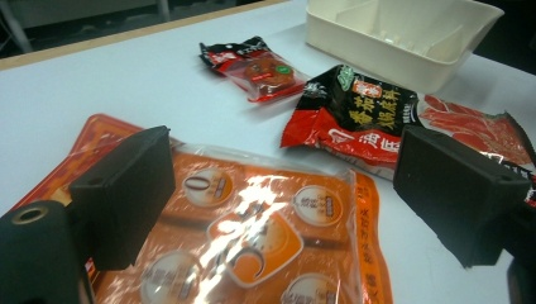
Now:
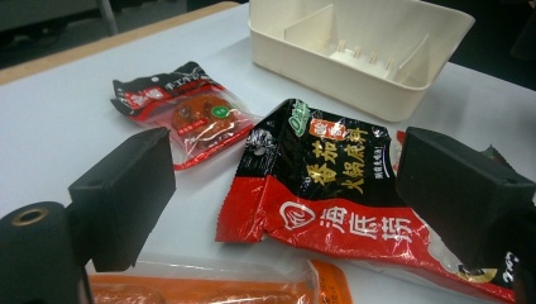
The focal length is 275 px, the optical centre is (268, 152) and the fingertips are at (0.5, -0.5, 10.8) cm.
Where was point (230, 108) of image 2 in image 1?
[290, 68]
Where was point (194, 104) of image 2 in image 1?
[262, 63]
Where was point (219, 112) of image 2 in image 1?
[282, 69]
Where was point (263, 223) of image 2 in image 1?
[318, 133]
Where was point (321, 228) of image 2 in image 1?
[359, 144]
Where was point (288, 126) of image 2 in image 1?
[337, 81]
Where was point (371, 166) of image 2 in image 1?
[400, 115]
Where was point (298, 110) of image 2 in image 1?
[345, 72]
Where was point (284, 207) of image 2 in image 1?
[331, 131]
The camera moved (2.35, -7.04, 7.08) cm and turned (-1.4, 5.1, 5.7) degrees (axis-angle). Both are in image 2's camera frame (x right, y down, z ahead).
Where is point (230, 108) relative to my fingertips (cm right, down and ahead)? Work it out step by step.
Match in image 1: (290, 68)
Lens distortion: small
Corrected for the turn = (290, 68) rotated by (1.4, -5.1, -5.7) degrees = (257, 60)
Disparity in y = 60 − 108 = -48 px
Pixels from centre = 60 − 152 = -92 px
Depth = (focal length × move down − pixels from centre × move ahead) ÷ disparity = (275 × (-7.04) − (-92) × 7.08) ÷ (-48) = (-1936 − (-651.36)) ÷ (-48) = -1284.64 ÷ (-48) = 26.8 cm
Right of the camera = (x − centre x) × depth ÷ focal length = (230 − 268) × 26.8 ÷ 275 = -3.7 cm
Down from the camera = (y − centre y) × depth ÷ focal length = (108 − 152) × 26.8 ÷ 275 = -4.3 cm
From the fingertips = (right, down, depth) − fingertips = (-3.7, -4.3, 26.8) − (0.5, -0.5, 10.8) = (-4.2, -3.8, 16.0) cm
Is that point where the fingertips would close? no
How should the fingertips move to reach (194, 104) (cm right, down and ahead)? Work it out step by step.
Match in image 1: (262, 63)
Lens distortion: small
Corrected for the turn = (262, 63) rotated by (1.4, -5.1, -5.7) degrees = (228, 57)
Disparity in y = 57 − 104 = -47 px
Pixels from centre = 57 − 152 = -95 px
Depth = (focal length × move down − pixels from centre × move ahead) ÷ disparity = (275 × (-7.04) − (-95) × 7.08) ÷ (-47) = (-1936 − (-672.6)) ÷ (-47) = -1263.4 ÷ (-47) = 26.9 cm
Right of the camera = (x − centre x) × depth ÷ focal length = (194 − 268) × 26.9 ÷ 275 = -7.2 cm
Down from the camera = (y − centre y) × depth ÷ focal length = (104 − 152) × 26.9 ÷ 275 = -4.7 cm
From the fingertips = (right, down, depth) − fingertips = (-7.2, -4.7, 26.9) − (0.5, -0.5, 10.8) = (-7.7, -4.2, 16.1) cm
Is that point where the fingertips would close? no
